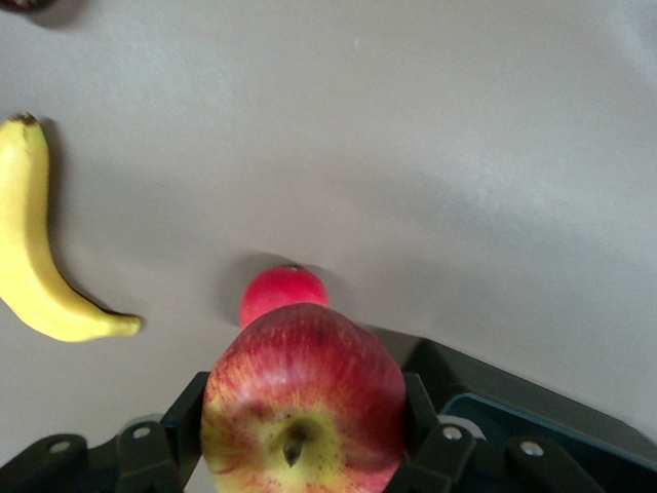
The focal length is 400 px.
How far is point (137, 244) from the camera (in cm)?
34.4
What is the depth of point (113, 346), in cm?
37.0
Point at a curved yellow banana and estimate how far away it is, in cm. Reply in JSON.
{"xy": [37, 258], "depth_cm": 31.5}
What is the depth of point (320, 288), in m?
0.33
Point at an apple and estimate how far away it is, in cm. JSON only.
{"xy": [303, 389], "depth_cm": 12.2}
